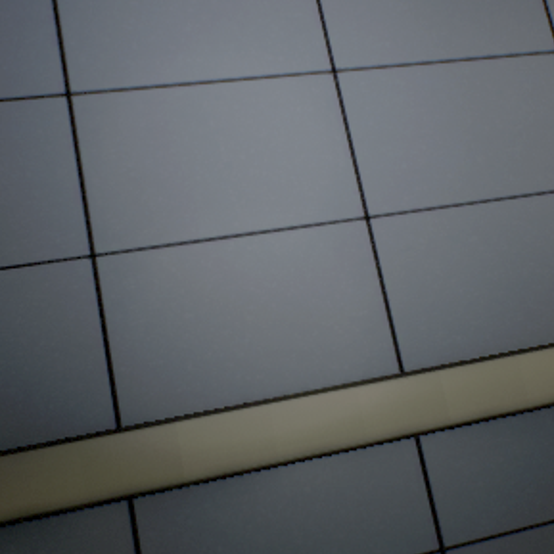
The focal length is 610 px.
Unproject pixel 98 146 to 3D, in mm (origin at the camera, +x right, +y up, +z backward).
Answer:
(-516, 373, -1770)

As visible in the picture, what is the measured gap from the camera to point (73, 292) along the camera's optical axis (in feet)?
5.47

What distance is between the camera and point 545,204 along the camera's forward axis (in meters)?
2.01

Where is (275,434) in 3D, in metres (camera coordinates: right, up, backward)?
(-0.01, -0.42, -1.63)

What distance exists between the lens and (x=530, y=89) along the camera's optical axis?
2091mm

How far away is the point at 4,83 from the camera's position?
1.76m

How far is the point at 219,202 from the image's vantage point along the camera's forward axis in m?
1.80

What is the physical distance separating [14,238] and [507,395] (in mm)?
1457

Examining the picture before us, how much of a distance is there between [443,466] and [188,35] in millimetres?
1494

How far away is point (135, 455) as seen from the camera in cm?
155

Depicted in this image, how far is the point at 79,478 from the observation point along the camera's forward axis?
59.5 inches

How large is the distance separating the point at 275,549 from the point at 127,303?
0.77m

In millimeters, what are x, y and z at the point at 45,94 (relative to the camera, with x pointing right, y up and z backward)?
(-671, 523, -1772)

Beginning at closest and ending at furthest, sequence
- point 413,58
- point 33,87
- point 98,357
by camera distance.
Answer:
point 98,357, point 33,87, point 413,58

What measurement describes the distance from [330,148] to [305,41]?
36cm

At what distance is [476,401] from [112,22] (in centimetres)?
155

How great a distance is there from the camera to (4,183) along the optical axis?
170 cm

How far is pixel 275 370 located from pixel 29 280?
28.2 inches

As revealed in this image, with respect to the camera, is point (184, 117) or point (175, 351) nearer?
point (175, 351)

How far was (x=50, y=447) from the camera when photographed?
1515 mm

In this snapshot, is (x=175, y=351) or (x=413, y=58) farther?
(x=413, y=58)

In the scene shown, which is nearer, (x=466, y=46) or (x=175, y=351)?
(x=175, y=351)

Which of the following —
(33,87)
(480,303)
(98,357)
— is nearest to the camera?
(98,357)
